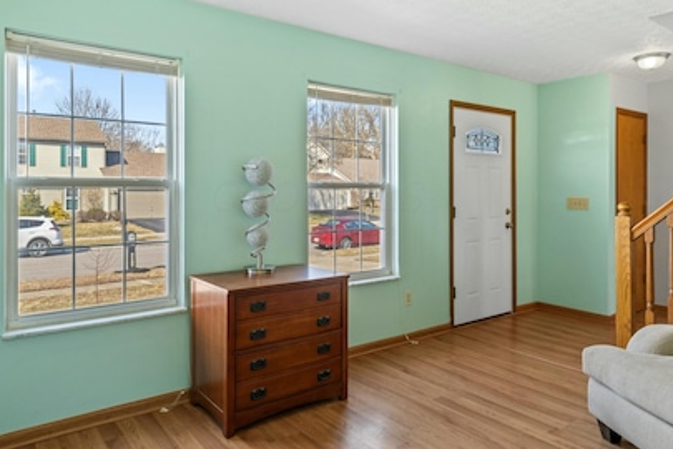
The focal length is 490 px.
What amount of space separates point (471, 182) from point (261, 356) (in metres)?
2.80

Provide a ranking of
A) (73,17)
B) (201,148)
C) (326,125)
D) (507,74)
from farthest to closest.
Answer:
(507,74) > (326,125) > (201,148) > (73,17)

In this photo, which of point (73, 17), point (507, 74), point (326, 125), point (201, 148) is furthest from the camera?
point (507, 74)

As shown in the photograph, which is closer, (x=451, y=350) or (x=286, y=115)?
(x=286, y=115)

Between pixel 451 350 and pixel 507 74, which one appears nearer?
pixel 451 350

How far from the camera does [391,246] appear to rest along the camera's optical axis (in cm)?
407

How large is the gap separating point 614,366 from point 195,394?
2211 millimetres

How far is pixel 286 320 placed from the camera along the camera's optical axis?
2.77m

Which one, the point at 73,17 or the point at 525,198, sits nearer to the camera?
the point at 73,17

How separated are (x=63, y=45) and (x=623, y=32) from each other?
364cm

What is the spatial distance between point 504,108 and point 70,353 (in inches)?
167

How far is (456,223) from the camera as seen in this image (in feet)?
14.9

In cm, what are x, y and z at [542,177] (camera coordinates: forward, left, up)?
(526, -216, 51)

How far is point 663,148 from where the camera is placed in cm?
515

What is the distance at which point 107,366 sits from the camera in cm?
268

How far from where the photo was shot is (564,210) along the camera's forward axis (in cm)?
508

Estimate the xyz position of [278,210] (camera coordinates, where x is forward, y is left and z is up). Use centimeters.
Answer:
(331, 40, 10)

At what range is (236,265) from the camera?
314cm

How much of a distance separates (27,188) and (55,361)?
2.94 ft

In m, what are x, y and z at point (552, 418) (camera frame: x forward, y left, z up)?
(2.83, -1.18, -1.06)

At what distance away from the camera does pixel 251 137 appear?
124 inches

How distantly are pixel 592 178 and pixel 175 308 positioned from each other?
13.2 feet

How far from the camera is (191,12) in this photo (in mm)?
2856
